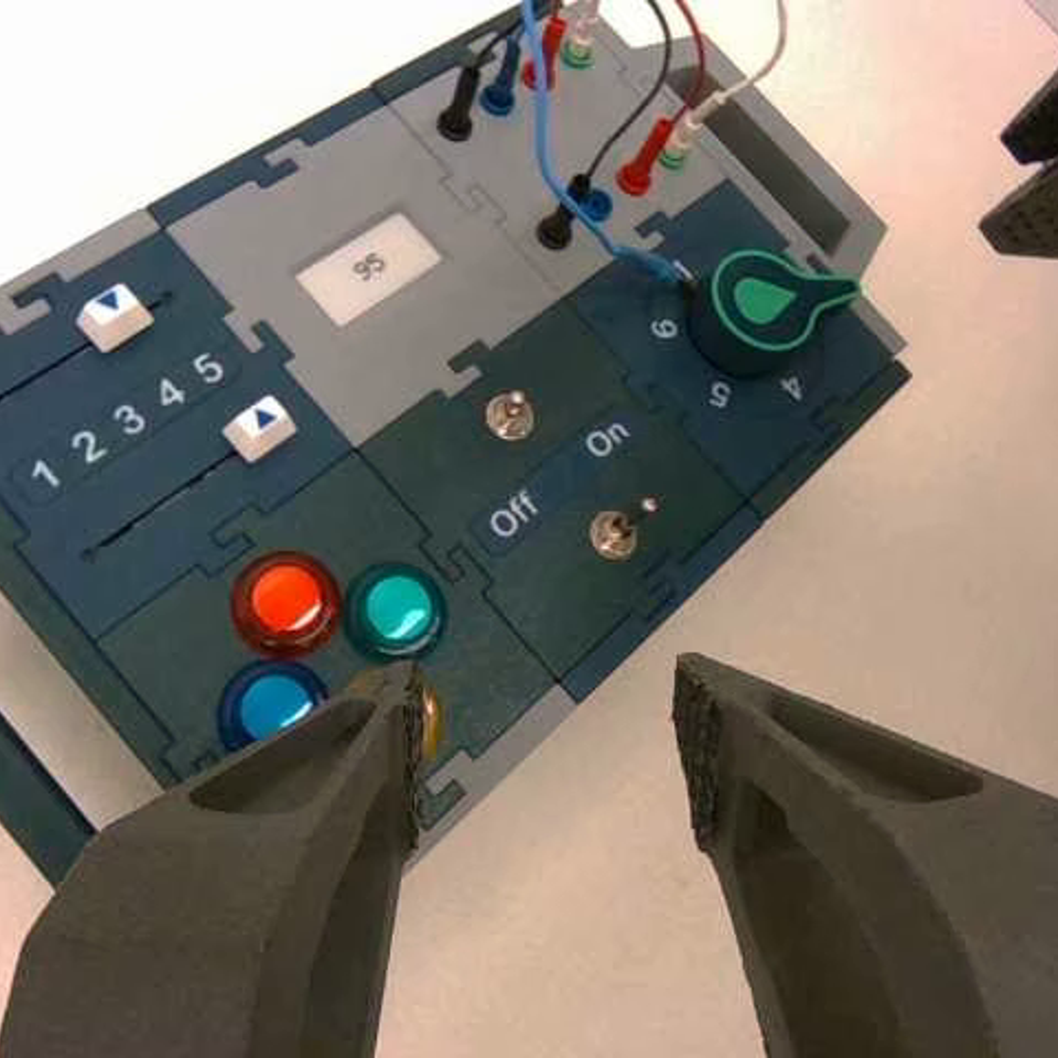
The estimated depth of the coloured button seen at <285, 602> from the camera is 0.281 meters.
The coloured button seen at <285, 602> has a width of 0.031 meters.
